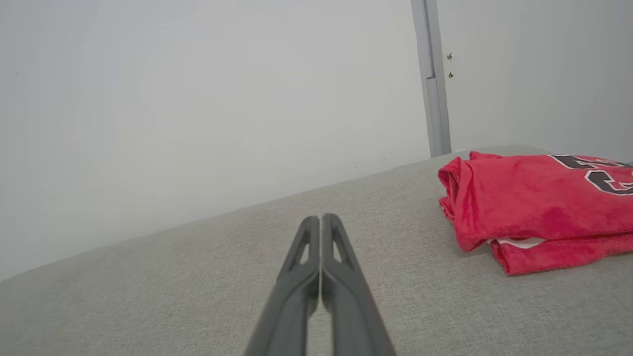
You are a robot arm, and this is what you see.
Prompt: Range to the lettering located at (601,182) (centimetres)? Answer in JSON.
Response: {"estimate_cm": 28.0}

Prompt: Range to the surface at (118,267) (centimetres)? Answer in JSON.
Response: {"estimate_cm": 44.0}

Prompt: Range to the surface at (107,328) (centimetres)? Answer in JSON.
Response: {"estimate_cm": 32.1}

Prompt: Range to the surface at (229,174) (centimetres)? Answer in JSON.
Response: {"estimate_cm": 67.6}

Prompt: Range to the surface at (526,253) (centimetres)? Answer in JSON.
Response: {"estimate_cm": 25.1}

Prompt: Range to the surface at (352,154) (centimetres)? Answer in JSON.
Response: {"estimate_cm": 67.3}

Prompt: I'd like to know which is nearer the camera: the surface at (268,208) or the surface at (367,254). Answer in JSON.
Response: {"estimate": "surface at (367,254)"}

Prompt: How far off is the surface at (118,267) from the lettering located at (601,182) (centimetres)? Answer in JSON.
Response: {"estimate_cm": 59.5}

